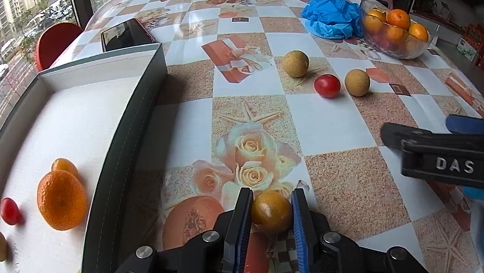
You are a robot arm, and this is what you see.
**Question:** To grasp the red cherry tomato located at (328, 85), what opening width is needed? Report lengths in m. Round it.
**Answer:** I'd say 0.02 m.

